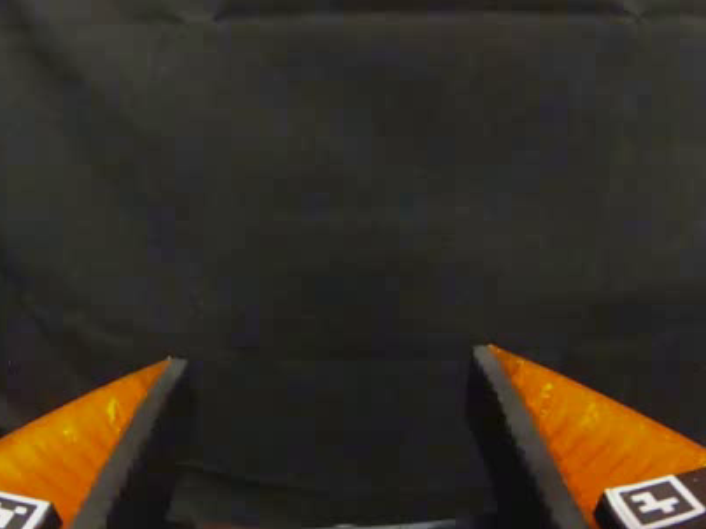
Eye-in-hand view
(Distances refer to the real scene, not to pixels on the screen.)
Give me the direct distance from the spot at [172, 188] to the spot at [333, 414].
37.6 cm
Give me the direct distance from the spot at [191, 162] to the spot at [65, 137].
13.0 cm
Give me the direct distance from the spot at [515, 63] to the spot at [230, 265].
33.8 cm
